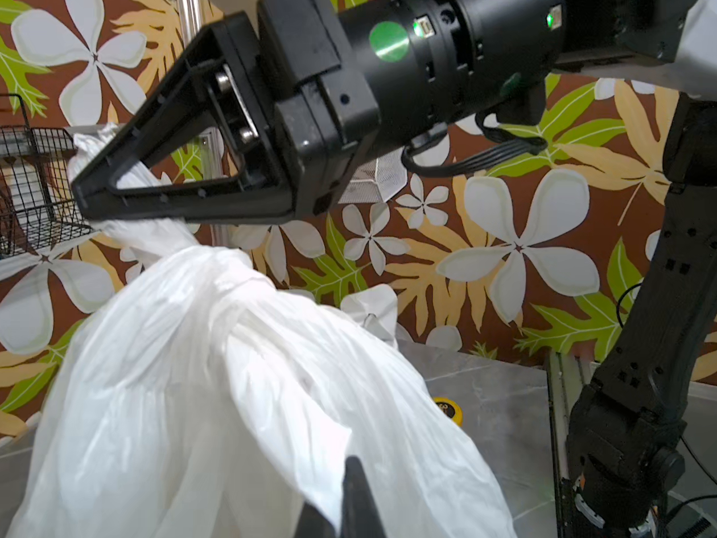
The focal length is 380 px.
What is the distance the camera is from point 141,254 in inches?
6.07

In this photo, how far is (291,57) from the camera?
116mm

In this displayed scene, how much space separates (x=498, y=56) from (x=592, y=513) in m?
0.47

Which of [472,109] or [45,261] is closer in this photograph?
[472,109]

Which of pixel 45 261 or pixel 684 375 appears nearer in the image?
pixel 684 375

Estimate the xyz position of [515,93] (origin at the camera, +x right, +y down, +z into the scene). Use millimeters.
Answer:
(69, -74, 174)

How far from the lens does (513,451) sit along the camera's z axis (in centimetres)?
52.6

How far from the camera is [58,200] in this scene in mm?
571

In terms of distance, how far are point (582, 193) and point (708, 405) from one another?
13.63 inches

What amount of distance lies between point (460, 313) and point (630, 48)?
0.63 metres

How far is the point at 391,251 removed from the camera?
0.77 m

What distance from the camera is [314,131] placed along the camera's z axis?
11.6 cm

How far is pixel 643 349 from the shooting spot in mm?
367

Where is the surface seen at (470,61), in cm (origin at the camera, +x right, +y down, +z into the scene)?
(4.3, -7.5, 15.0)

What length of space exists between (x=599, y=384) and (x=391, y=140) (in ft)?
1.23

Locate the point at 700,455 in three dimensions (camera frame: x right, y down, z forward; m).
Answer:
(0.437, 0.223, 0.521)

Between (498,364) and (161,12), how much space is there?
0.88 metres

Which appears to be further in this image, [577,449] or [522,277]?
[522,277]

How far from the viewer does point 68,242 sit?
0.60 metres

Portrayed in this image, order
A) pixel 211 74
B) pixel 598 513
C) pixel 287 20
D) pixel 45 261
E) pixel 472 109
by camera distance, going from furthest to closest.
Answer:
1. pixel 45 261
2. pixel 598 513
3. pixel 472 109
4. pixel 211 74
5. pixel 287 20

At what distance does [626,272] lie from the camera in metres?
0.63

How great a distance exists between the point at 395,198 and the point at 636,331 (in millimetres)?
441

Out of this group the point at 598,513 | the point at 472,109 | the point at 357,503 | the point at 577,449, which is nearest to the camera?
the point at 357,503
